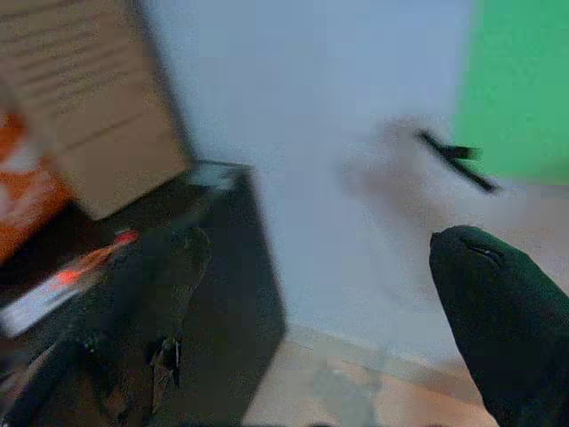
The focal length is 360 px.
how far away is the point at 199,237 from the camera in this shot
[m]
Around 0.096 m.

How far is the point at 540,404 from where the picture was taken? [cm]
6.3 cm or so.

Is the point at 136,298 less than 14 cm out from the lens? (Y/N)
Y.

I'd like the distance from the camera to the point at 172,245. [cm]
About 8.1 cm.

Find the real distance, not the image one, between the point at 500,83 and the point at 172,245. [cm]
They're about 41.8 cm apart.

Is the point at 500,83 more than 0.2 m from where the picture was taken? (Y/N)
Y.

